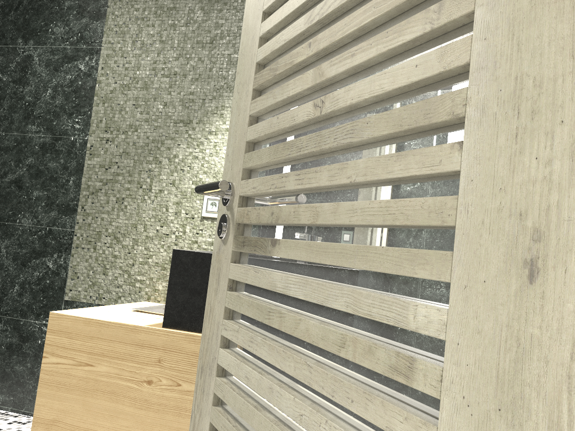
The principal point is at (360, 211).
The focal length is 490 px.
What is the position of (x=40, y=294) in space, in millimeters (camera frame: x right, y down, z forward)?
(-1873, 485, 2862)

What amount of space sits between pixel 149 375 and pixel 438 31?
185 centimetres

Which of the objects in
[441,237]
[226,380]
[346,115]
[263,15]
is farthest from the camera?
[263,15]

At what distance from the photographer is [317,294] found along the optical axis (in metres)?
0.80

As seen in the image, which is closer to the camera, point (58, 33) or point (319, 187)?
point (319, 187)

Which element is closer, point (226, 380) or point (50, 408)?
point (226, 380)

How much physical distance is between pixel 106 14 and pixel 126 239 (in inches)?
54.8

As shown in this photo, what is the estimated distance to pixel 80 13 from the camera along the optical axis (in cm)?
302

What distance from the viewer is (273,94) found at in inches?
42.6

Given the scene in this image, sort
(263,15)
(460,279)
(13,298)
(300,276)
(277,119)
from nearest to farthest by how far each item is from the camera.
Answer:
(460,279), (300,276), (277,119), (263,15), (13,298)

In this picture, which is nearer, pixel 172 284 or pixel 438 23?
pixel 438 23

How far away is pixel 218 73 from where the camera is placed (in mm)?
2773

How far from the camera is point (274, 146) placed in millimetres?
1034

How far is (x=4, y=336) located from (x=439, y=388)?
3.24 m

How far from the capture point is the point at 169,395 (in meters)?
1.93

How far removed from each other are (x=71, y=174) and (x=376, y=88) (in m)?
2.78

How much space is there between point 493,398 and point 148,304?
97.9 inches

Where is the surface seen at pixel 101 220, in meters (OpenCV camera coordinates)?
(-1.50, 0.05, 2.83)

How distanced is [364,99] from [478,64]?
24cm

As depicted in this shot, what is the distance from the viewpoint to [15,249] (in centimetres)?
293

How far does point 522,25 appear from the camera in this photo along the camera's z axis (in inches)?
20.8

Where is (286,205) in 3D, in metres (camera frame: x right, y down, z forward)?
(-0.14, -0.01, 0.95)

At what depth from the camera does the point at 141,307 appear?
7.87 feet
